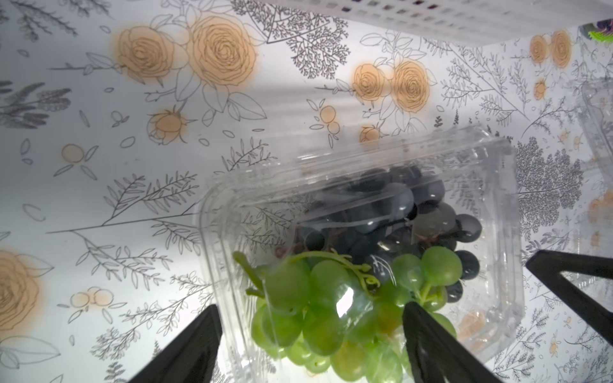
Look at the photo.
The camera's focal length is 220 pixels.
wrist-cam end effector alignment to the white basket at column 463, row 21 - 10.1 centimetres right, then 11.7 centimetres up
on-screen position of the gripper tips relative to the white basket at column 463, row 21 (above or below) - below
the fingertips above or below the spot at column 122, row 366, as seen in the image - above
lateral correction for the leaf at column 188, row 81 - 7.4 centimetres left
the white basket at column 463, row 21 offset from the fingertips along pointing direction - 11.1 centimetres
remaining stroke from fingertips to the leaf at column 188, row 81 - 8.3 centimetres
